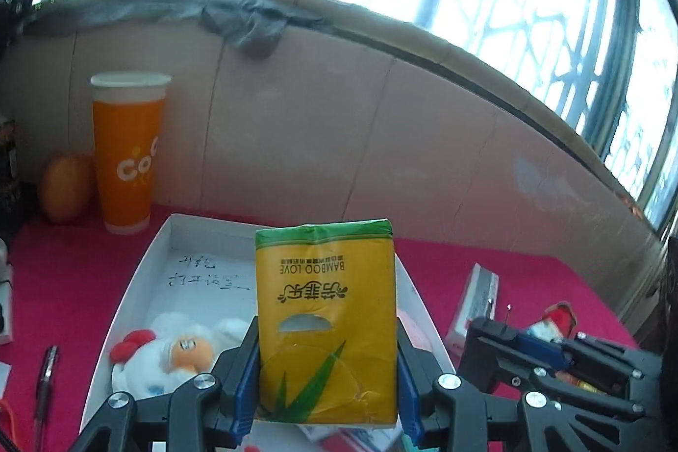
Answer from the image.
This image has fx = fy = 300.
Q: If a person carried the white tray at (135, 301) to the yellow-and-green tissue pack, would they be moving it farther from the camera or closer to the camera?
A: Closer
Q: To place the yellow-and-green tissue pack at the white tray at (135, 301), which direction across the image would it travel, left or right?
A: Left
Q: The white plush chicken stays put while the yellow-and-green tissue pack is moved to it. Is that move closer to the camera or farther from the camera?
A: Farther
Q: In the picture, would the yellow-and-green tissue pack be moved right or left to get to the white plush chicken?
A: Left
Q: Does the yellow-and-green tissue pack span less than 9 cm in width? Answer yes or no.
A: Yes
